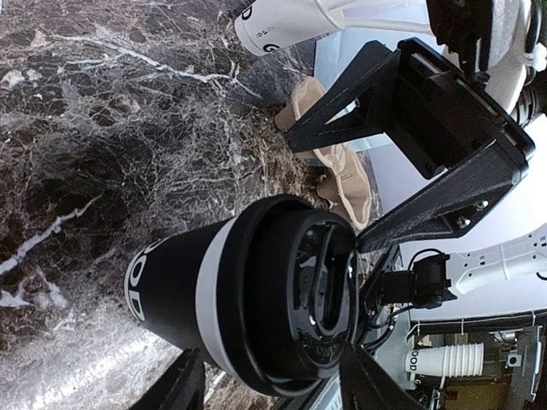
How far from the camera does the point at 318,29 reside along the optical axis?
0.893 feet

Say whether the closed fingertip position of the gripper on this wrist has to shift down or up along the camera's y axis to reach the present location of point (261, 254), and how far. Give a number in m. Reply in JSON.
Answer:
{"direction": "up", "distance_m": 0.038}

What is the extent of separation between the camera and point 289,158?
13.59 inches

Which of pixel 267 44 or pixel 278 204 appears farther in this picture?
pixel 267 44

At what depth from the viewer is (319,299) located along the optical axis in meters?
0.10

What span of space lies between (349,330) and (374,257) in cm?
45.3

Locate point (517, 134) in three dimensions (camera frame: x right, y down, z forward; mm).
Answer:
(124, -35, 105)

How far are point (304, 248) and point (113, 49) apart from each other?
0.663ft

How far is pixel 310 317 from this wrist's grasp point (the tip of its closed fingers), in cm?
2.1

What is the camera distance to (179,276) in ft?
0.38

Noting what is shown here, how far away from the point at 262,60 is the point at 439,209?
30.5cm

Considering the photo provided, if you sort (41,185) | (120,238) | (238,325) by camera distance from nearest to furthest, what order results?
(238,325) → (41,185) → (120,238)

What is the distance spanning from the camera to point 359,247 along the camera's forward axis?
12.2cm

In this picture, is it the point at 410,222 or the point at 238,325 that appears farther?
the point at 410,222

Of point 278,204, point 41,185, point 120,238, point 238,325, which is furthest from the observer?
point 120,238

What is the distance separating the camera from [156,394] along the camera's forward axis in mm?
61

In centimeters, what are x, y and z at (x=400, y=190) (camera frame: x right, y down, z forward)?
(31.8, -3.8, 64.5)

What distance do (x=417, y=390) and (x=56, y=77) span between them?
0.96 metres

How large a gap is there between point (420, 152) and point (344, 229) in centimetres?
8.7

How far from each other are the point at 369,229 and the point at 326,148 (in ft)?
0.81

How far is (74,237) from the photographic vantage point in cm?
14.9

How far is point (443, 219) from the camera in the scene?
139 millimetres

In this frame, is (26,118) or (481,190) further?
(26,118)

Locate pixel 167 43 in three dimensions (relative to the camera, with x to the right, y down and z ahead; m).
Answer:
(-0.088, -0.144, 0.223)

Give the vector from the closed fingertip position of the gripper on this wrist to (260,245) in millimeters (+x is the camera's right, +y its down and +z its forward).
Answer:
(-4, -41, 8)

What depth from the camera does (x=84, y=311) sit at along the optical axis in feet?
0.47

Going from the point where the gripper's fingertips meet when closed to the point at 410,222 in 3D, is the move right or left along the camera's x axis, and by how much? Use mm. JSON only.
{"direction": "right", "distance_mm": 59}
